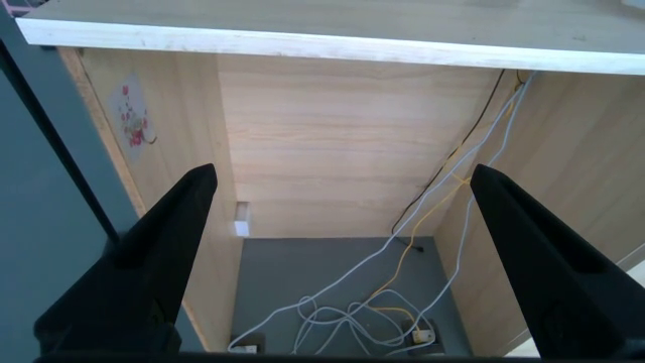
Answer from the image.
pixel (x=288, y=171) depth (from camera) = 102.4 cm
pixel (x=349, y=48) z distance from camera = 26.8 cm
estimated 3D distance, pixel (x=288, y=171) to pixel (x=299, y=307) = 43.9 cm
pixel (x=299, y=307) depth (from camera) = 110.1 cm
